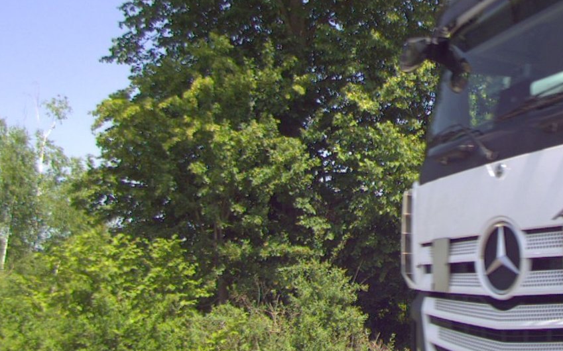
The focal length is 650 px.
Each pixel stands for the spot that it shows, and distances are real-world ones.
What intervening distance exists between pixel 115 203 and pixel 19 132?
16.1 metres

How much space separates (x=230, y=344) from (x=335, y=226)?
314 centimetres

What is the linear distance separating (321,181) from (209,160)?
472 centimetres

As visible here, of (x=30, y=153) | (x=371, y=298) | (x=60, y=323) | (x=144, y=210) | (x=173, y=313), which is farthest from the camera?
(x=30, y=153)

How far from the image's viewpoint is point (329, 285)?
10419 millimetres

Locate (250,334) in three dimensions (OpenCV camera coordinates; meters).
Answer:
(-0.51, 2.56, 10.99)

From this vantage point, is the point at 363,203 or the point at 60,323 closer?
the point at 60,323

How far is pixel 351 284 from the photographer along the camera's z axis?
407 inches

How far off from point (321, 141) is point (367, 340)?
492cm

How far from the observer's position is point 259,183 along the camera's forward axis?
1216 cm

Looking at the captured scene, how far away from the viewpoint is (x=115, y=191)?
1517 cm

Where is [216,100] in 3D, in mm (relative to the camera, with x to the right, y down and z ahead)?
(-1091, -1261, 12472)

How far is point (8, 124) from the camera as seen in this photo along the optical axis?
30220 mm

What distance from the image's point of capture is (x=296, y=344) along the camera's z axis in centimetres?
1035

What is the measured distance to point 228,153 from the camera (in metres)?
11.2

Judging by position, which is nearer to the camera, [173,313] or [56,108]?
[173,313]

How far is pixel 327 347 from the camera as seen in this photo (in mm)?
10385

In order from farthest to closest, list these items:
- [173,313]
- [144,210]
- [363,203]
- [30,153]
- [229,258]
[30,153] > [144,210] > [229,258] > [363,203] > [173,313]

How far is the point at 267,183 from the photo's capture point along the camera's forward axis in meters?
12.0

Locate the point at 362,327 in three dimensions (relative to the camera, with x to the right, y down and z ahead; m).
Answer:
(1.38, 2.51, 11.06)

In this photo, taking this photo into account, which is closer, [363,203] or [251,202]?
[363,203]

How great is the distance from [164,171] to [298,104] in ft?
10.9

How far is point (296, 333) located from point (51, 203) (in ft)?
75.3
